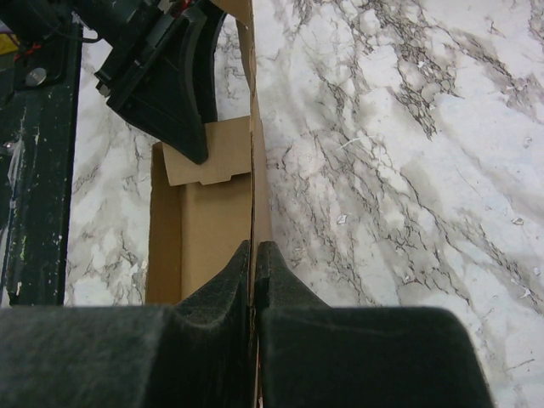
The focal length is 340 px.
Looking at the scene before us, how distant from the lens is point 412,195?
300mm

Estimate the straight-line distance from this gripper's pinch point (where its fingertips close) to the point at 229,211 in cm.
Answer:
17.0

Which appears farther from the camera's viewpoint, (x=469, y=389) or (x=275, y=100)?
(x=275, y=100)

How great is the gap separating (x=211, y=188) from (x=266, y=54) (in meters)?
0.18

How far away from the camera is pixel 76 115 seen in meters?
0.41

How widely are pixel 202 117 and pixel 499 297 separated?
0.29 m

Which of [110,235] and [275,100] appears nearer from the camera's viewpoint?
[110,235]

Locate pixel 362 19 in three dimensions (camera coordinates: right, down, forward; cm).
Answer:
(10.4, -21.7, 38.6)

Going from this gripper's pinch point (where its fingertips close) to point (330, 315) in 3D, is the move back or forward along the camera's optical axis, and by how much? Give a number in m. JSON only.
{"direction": "back", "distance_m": 0.116}

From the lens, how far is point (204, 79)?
0.29 m

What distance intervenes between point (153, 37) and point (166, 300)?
201 millimetres

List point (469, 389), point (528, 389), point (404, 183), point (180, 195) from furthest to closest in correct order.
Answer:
point (180, 195)
point (404, 183)
point (528, 389)
point (469, 389)

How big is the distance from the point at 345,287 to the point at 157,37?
0.780 ft

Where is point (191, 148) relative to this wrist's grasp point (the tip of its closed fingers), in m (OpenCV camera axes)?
(-0.063, -0.067, 0.137)

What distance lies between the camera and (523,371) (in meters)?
0.24

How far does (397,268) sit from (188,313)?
0.24 meters

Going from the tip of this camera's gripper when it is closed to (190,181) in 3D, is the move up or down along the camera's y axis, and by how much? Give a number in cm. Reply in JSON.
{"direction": "up", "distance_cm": 4.0}

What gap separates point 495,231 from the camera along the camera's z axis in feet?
0.91

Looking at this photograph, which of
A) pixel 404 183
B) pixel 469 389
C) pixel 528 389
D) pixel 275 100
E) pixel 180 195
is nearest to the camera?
pixel 469 389

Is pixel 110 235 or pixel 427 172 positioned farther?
pixel 110 235

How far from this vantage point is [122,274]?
31.8cm

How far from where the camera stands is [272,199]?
321 millimetres

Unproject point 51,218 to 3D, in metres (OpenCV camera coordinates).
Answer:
(-0.239, 0.014, 0.357)

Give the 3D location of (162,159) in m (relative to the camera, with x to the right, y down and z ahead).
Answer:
(-0.105, -0.044, 0.317)

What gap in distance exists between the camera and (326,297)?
0.919ft

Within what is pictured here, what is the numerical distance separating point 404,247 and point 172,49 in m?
0.24

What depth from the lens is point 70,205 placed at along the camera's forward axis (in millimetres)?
360
